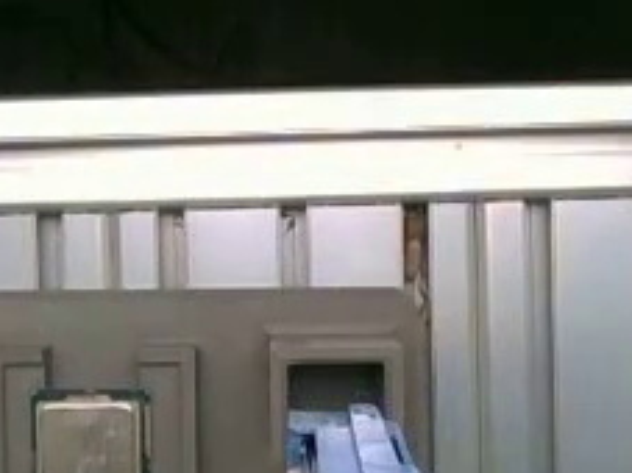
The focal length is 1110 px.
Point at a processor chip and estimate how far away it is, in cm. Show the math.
Position in the image: (87, 432)
Endpoints: (34, 449), (146, 449)
Apparent size = 146 - 34 = 112 px
Physical size ≈ 3.5 cm
Distance from the camera = focal length · physical size / apparent size = 1110 · 3.5 / 112 = 34.7 cm
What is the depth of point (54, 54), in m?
1.196
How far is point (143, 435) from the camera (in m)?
0.343
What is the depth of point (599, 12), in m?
1.195
